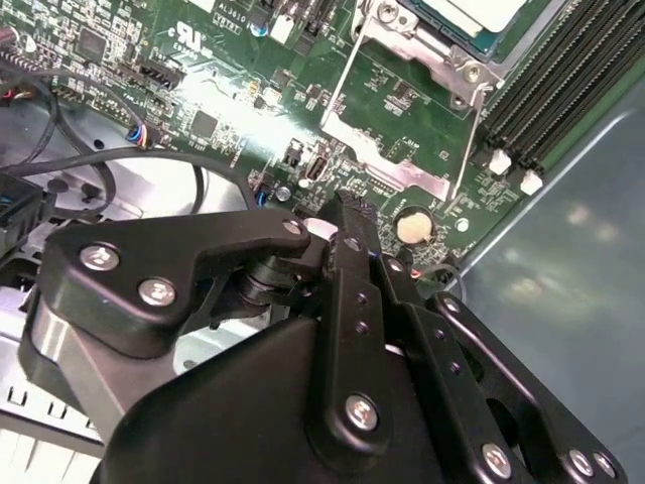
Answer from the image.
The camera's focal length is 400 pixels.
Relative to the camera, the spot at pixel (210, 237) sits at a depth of 90 mm.
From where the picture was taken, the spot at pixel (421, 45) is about 170 mm away.
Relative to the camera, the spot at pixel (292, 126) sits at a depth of 198 mm.
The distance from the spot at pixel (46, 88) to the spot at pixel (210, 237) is 152 mm.
